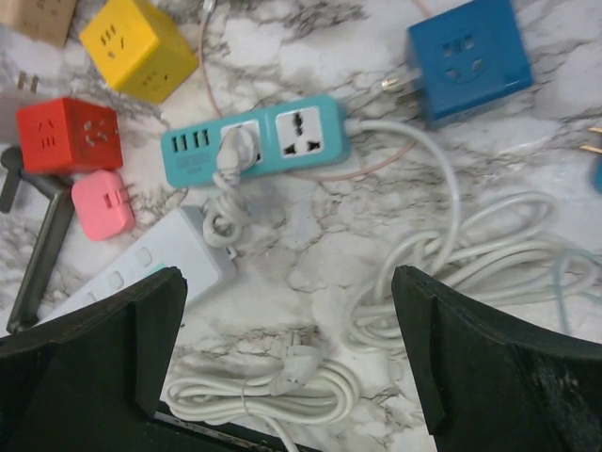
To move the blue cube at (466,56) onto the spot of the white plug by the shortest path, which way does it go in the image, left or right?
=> left
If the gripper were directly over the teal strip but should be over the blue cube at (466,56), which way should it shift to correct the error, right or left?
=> right
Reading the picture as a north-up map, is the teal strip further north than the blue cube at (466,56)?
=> no
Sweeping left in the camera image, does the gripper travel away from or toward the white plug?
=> toward
